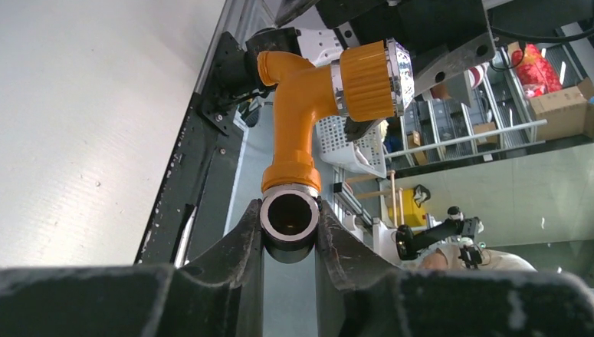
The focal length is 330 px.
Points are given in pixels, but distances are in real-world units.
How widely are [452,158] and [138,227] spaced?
443.3 centimetres

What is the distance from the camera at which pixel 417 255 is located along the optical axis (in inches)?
40.94

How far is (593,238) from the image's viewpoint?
169.14 inches

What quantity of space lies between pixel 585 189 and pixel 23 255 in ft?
17.069

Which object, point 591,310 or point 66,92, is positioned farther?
point 66,92

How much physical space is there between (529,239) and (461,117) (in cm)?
204.3

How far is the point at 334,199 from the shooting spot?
2.990 feet

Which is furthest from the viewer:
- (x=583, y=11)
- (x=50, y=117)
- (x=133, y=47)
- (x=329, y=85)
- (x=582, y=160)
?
(x=582, y=160)

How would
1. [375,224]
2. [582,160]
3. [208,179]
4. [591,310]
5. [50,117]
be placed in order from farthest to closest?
[582,160] > [375,224] > [208,179] > [50,117] > [591,310]

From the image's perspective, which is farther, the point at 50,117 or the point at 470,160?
the point at 470,160

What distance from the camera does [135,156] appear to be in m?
0.392

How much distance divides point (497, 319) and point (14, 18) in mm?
426

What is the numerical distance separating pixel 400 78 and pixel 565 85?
16.215 feet

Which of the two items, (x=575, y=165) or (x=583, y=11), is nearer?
(x=583, y=11)

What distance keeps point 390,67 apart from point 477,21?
120 mm

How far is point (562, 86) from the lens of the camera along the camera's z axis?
3.776m

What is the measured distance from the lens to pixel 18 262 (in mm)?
273

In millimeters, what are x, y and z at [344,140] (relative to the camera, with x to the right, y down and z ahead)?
(117, -70, 812)

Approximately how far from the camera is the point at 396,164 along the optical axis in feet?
14.665

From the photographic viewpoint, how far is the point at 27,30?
0.313 m

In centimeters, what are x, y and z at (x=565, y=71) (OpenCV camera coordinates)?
(322.3, -116.1, 392.5)

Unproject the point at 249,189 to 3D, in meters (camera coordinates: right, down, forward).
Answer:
(-0.083, 0.037, 0.578)

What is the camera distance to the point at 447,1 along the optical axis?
222 millimetres
